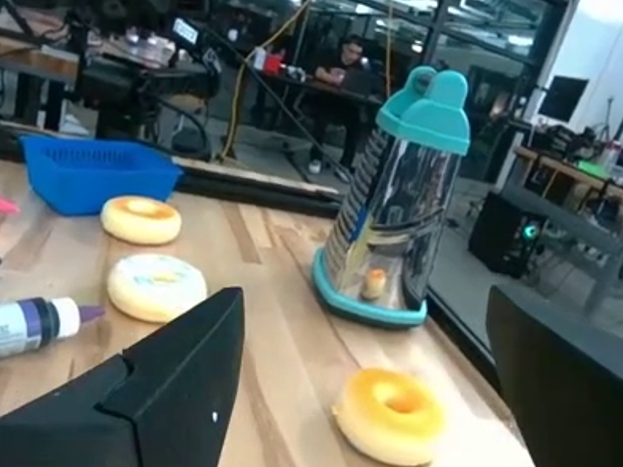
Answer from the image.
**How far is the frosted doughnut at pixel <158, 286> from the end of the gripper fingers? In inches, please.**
13.5

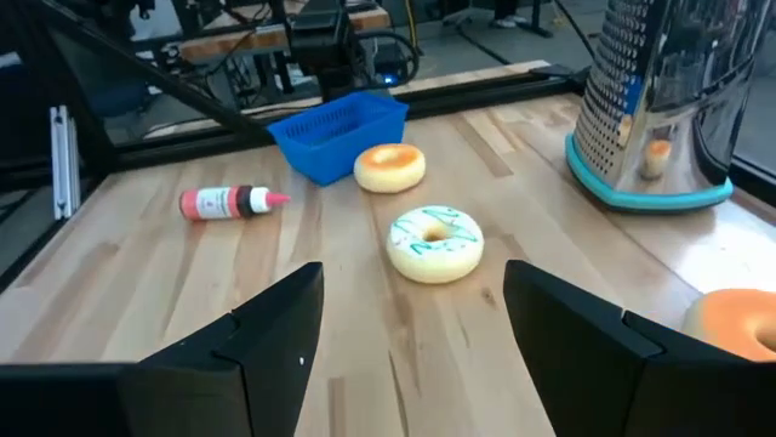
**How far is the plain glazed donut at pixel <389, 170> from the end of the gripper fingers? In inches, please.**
13.0

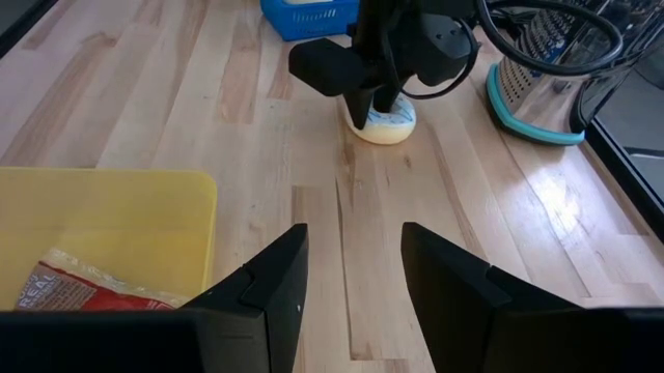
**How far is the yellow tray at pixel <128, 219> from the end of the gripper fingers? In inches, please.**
8.9

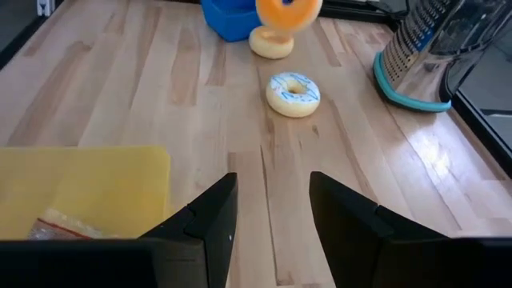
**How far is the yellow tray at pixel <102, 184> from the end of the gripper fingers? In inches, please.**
9.2

